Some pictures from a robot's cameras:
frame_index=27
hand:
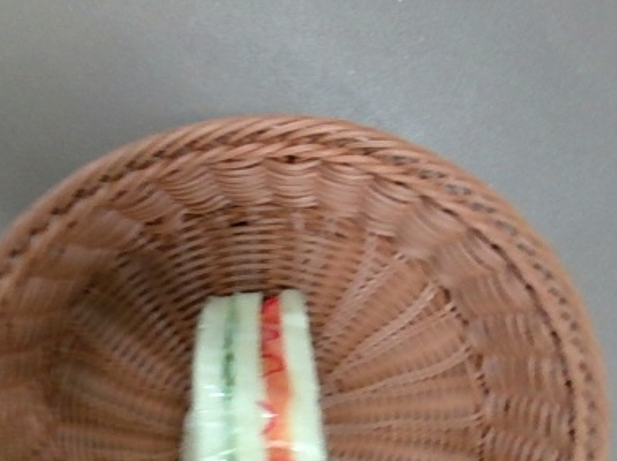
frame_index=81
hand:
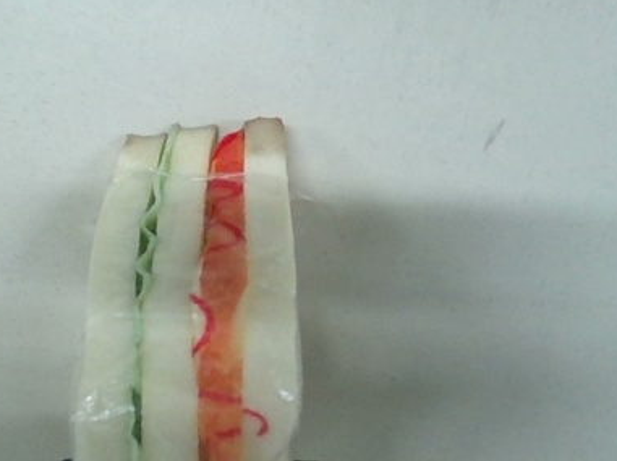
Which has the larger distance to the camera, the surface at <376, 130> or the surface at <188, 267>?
the surface at <376, 130>
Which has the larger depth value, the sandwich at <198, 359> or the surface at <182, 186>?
the surface at <182, 186>
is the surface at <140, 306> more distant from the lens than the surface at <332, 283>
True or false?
false
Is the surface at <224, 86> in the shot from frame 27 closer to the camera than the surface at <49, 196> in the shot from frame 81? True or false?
false
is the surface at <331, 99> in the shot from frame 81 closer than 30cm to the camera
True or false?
true
